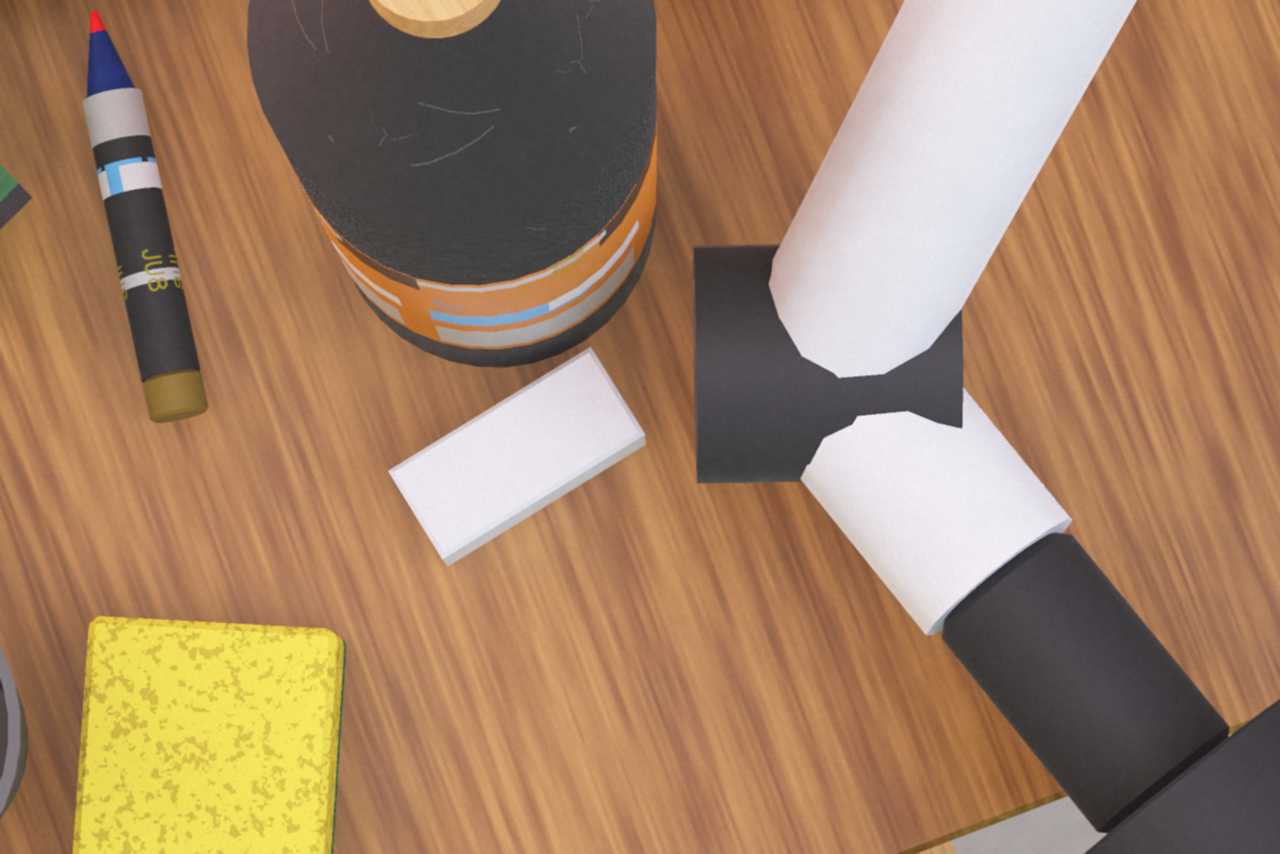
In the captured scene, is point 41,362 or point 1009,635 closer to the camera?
point 1009,635

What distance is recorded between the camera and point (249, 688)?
101.5cm

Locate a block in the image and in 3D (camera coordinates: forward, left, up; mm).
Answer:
(518,456), at (1025, 32, -8)

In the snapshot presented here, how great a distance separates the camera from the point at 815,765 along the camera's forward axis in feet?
3.427

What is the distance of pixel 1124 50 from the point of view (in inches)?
41.95

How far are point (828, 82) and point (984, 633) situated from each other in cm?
19.2

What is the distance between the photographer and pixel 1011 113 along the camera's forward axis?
0.879 m

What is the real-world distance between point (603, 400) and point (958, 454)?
119 mm

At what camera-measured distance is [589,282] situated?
96.3 centimetres

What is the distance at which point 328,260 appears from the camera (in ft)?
3.478

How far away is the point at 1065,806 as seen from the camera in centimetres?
176.6

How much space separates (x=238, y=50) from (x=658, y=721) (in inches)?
8.57

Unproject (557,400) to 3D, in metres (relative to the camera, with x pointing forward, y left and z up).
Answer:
(1.026, 0.022, 0.007)

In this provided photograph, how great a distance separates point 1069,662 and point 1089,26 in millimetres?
164

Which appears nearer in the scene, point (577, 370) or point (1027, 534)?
point (1027, 534)

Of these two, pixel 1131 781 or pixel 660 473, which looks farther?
pixel 660 473

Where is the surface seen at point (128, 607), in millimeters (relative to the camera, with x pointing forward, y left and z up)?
(1050, 139, -49)

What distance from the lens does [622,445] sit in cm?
102.6
